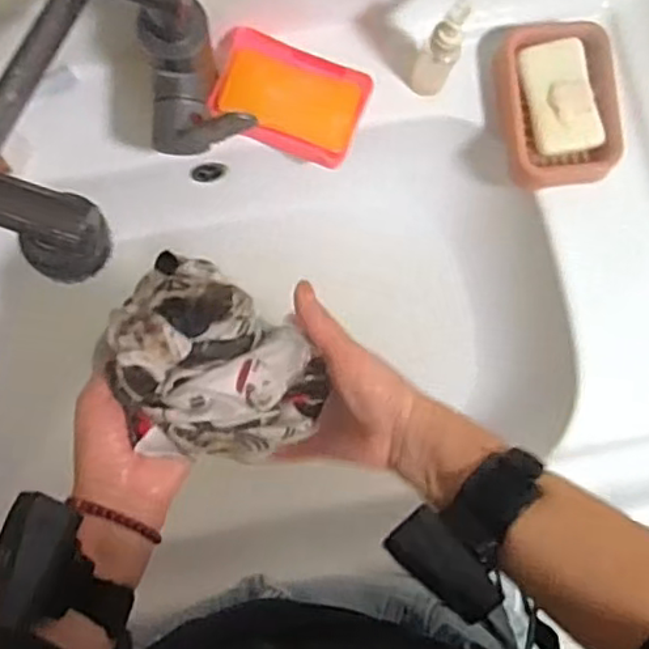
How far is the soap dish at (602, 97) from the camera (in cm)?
61.2
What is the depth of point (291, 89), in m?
0.593
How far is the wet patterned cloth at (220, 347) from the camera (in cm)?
48.4
